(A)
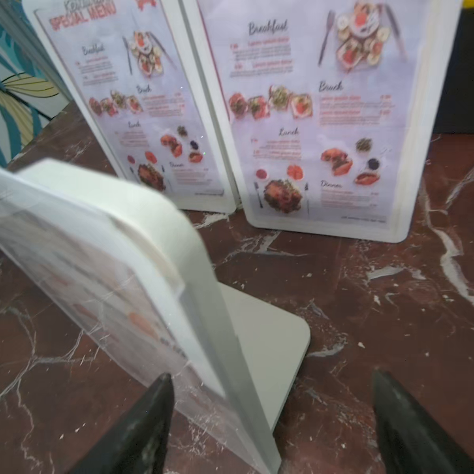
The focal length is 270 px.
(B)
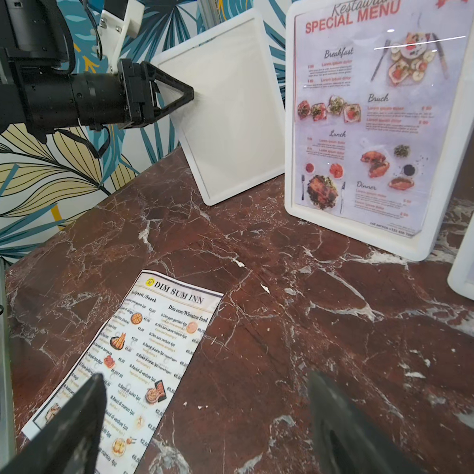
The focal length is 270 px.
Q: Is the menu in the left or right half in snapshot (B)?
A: Left
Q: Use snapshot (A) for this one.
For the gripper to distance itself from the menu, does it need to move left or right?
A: Left
